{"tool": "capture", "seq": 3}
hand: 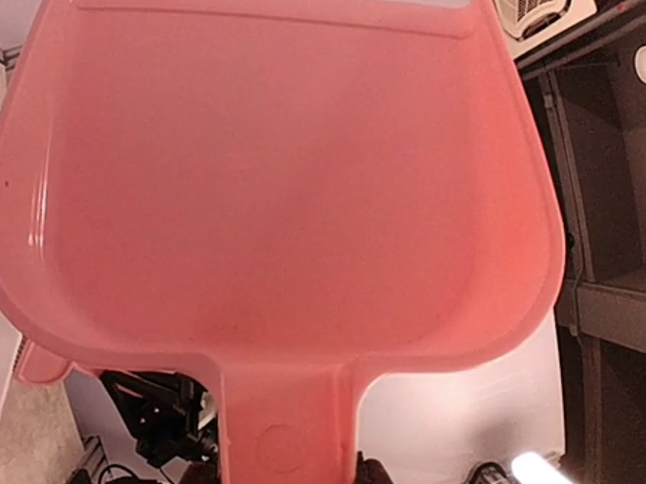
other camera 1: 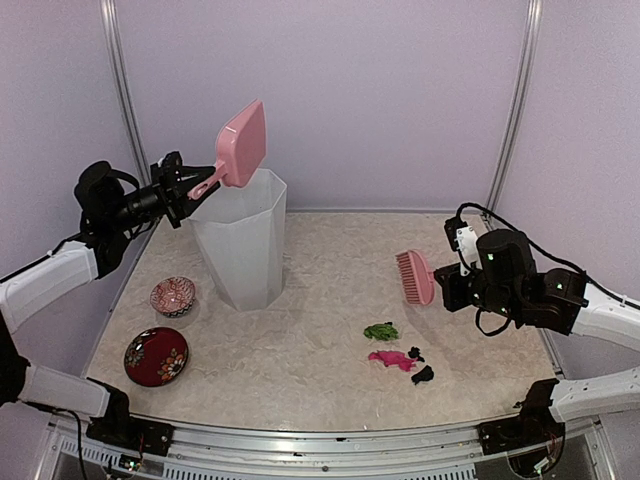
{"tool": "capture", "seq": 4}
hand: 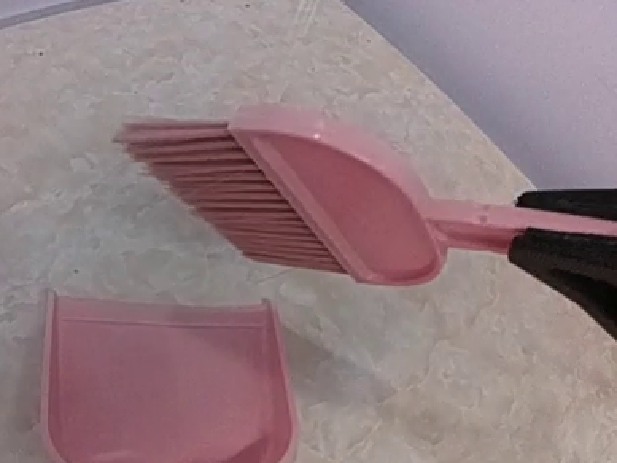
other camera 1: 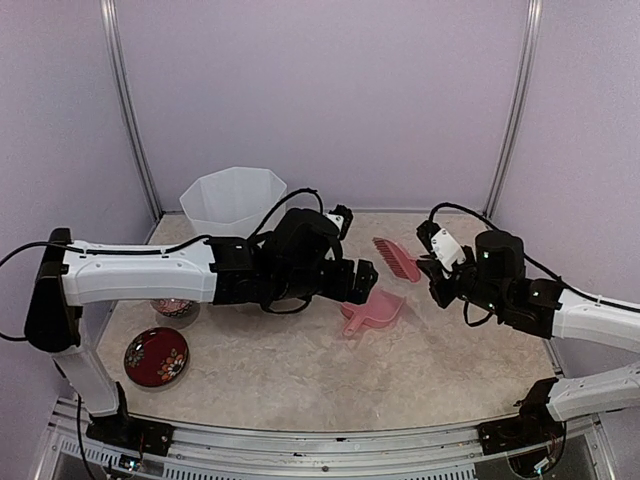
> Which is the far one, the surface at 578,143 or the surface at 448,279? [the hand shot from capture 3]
the surface at 578,143
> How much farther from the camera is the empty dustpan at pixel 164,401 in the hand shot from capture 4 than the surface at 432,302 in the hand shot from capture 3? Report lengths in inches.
7 in
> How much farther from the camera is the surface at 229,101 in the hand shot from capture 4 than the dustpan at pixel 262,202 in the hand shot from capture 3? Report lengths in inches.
14 in
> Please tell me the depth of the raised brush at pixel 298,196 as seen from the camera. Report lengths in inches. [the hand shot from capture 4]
about 8 in
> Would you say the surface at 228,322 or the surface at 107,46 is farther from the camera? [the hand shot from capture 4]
the surface at 107,46
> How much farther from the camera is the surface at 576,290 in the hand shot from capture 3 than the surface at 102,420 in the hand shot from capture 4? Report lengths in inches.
113 in
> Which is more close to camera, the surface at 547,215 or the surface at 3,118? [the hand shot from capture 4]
the surface at 547,215
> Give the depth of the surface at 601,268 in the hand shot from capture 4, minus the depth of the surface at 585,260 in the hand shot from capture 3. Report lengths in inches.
-109 in
